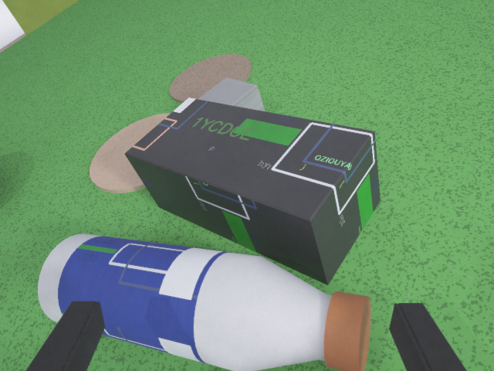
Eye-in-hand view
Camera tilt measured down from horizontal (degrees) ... 41
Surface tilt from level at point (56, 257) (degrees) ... 5
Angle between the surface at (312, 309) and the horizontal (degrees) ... 21
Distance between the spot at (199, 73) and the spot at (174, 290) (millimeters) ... 303
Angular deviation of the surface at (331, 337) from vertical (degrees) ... 54
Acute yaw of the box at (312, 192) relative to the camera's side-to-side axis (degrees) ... 37
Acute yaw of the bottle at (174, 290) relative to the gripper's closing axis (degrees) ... 20
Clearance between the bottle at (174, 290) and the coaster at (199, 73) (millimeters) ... 187
